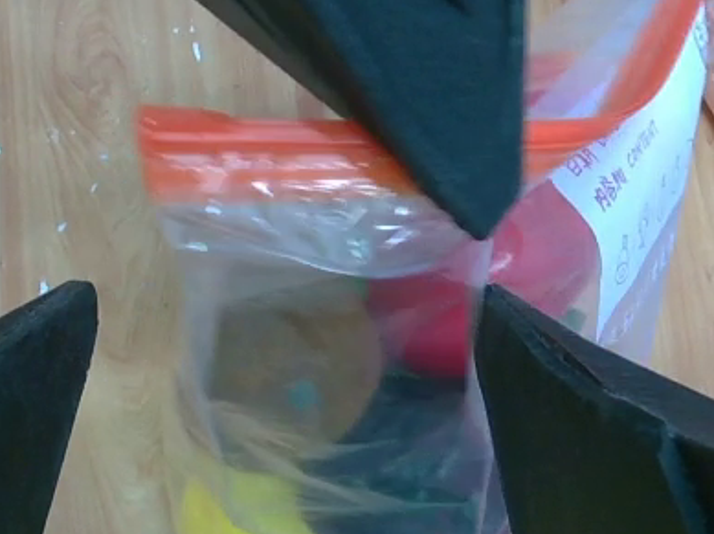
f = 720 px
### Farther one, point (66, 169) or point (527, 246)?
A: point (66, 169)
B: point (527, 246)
A

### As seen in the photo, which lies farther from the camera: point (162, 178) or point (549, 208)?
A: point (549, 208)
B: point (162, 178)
A

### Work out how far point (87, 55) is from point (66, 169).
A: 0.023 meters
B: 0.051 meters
B

